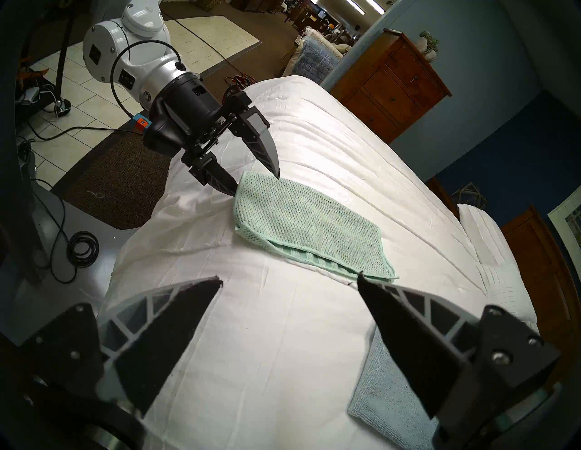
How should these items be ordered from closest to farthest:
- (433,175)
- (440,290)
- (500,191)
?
(440,290), (500,191), (433,175)

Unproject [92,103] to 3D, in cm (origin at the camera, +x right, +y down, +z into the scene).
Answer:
(-108.6, -64.8, 100.4)

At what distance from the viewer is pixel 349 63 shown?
6.012ft

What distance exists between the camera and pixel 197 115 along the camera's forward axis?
243mm

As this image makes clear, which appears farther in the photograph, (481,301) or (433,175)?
(433,175)

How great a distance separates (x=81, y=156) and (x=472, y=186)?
9.274 ft

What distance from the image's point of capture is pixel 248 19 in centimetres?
421.8

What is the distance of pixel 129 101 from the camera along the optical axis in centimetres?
118.5

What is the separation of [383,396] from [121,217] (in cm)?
106.4

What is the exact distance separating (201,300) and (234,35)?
433.3cm

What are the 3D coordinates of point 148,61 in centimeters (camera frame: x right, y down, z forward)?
(-16.1, -18.4, 21.7)

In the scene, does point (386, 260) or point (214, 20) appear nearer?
point (386, 260)

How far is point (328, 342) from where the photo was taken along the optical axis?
0.227 meters

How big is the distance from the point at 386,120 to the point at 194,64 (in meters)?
1.836

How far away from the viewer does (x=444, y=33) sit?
147.6cm

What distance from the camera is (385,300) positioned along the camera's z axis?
8.5 centimetres

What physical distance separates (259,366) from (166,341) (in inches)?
5.66

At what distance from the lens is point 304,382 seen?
0.189 meters

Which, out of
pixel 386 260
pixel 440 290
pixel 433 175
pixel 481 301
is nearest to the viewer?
pixel 386 260

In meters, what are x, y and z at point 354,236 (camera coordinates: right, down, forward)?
(0.112, 0.028, 0.365)

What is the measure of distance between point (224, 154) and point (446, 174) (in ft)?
9.439

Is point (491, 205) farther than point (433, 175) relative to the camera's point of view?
No

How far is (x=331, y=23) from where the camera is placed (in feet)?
14.493
